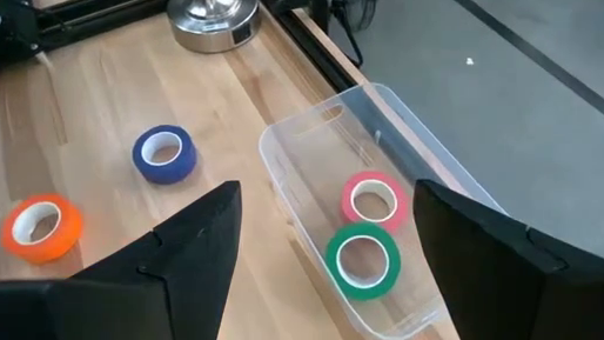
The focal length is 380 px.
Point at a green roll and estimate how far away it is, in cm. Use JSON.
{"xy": [358, 290], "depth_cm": 30.5}
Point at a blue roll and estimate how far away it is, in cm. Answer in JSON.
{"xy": [163, 172], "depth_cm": 38.7}
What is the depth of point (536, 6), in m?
1.917
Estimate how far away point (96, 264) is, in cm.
6.3
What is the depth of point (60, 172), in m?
0.412
